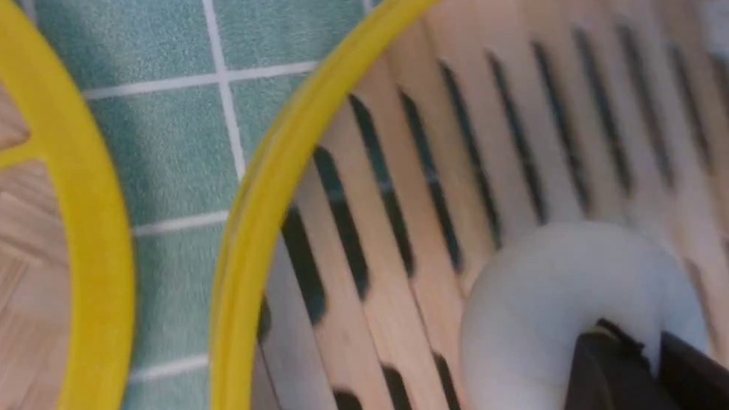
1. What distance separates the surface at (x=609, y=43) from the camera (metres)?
Depth: 0.198 m.
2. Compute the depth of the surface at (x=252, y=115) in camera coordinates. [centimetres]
The depth is 19.8 cm.
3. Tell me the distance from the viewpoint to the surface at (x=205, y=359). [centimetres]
It's about 19.4 cm away.
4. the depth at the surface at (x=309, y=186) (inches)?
Its depth is about 6.9 in.
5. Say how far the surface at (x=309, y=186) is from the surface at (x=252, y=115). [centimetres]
About 3.7 cm apart.
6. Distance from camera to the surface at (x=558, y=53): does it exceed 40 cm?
Nope
